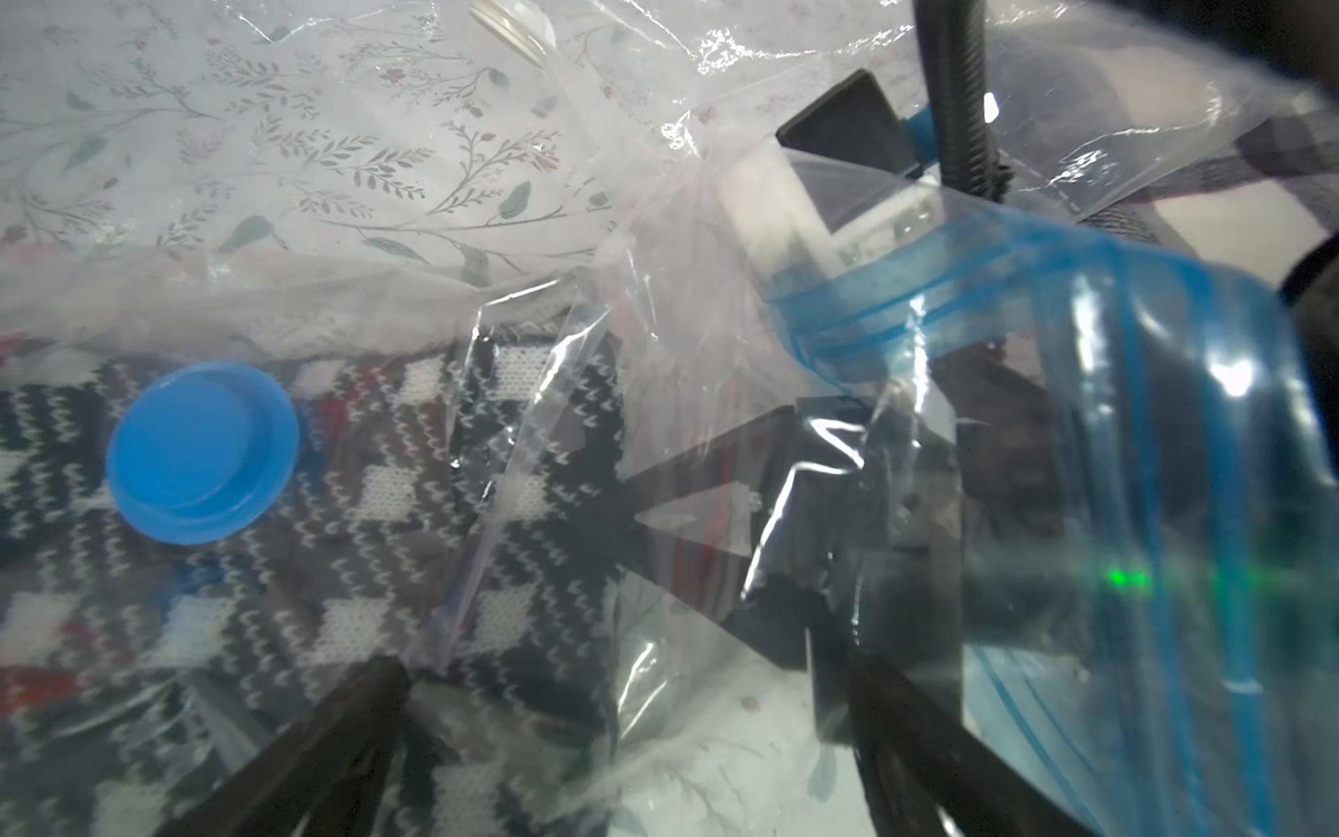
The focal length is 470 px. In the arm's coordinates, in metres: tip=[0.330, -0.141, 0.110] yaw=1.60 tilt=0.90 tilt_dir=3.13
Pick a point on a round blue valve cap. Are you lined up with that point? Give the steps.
Round blue valve cap: at (203, 451)
Going straight down, the gripper lands at: (632, 661)
Offset right in the image ≈ -0.122 m
Offset up in the image ≈ 0.052 m
Image right, in the arm's axes = (cos(yaw), sin(yaw)) = (cos(1.60), sin(1.60)) = (-0.029, 1.000)
Image up, in the arm's axes = (-sin(yaw), cos(yaw)) = (-1.000, -0.029)
Move = offset right × image right + offset up × image up = -0.122 × (-0.029, 1.000) + 0.052 × (-1.000, -0.029) = (-0.048, -0.124) m
Goal = tip + move = (0.330, -0.141) + (-0.048, -0.124) = (0.282, -0.265) m
Length of the move = √((-0.048)² + (-0.124)²) = 0.133 m
Lined up (within 0.02 m)? 0.133 ≥ 0.02, so no
